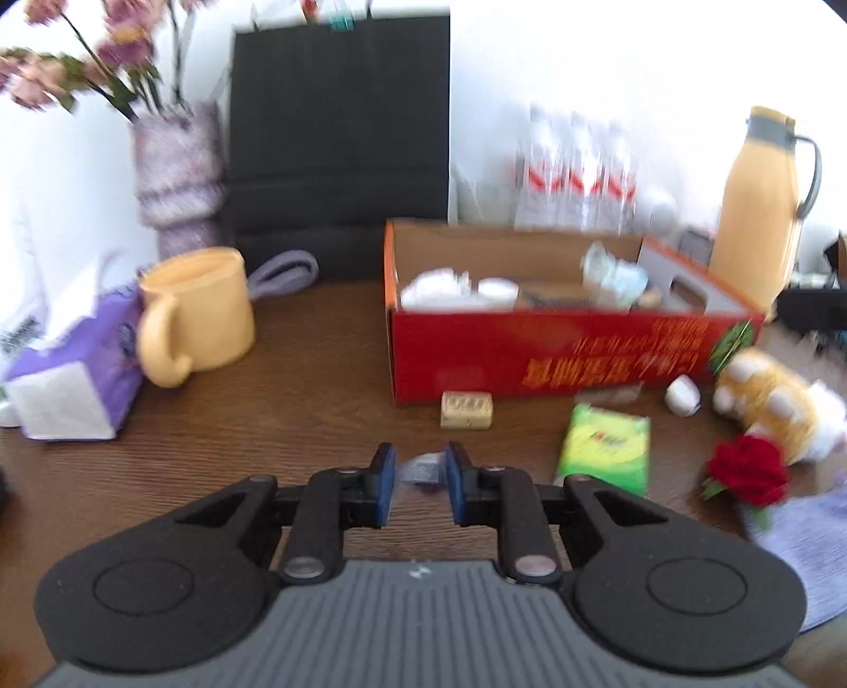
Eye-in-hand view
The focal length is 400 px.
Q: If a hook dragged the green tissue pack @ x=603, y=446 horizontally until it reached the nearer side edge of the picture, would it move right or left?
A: Right.
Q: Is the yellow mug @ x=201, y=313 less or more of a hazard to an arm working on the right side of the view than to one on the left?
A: Less.
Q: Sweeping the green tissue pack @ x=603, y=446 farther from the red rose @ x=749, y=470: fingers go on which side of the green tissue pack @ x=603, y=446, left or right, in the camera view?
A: Right.
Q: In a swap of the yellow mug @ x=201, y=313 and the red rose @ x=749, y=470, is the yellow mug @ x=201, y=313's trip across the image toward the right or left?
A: Right.
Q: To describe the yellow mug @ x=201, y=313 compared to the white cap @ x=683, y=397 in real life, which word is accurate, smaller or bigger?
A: Bigger.
